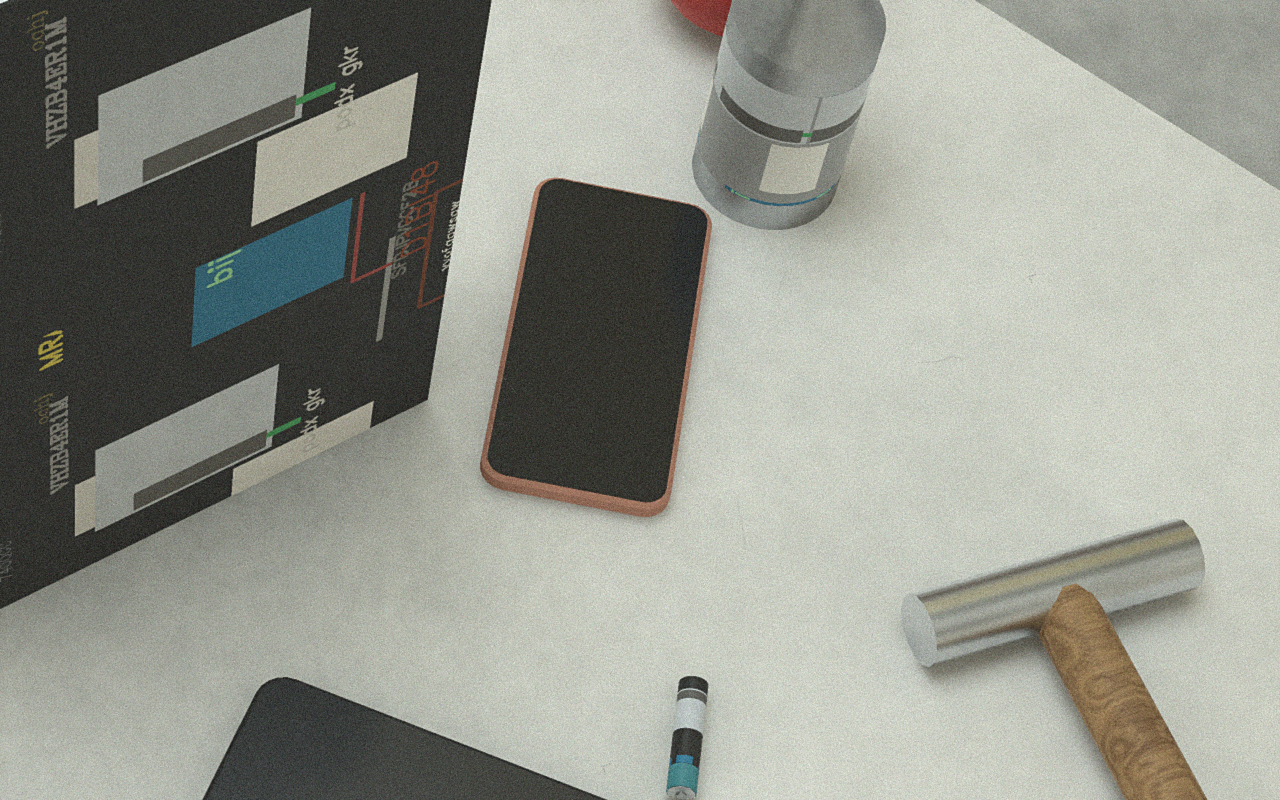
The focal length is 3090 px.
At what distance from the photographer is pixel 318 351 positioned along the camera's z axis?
1060mm

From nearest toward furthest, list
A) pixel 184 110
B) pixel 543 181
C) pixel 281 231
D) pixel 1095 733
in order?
pixel 184 110, pixel 281 231, pixel 1095 733, pixel 543 181

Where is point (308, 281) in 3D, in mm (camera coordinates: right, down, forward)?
(-109, -39, 1021)

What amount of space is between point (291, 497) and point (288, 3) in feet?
0.842

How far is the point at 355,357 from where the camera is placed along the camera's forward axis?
1079mm

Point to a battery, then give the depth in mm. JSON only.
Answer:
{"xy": [687, 738], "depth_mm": 1059}

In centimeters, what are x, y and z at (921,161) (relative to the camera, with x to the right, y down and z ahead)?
(11.3, -9.6, 124.0)

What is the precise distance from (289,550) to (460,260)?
0.483 feet

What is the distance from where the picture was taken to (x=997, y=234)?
4.015 feet

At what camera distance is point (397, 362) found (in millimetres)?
1100

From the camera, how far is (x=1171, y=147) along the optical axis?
1264mm

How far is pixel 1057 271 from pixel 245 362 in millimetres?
350

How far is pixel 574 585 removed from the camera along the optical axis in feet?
3.610

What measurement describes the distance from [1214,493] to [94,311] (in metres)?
0.443

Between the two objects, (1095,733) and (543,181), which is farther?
(543,181)

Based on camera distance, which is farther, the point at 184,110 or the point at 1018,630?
the point at 1018,630

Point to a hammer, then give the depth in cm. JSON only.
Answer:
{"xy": [1078, 638], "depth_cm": 109.0}

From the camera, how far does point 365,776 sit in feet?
3.396

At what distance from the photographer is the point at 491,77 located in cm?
123.2
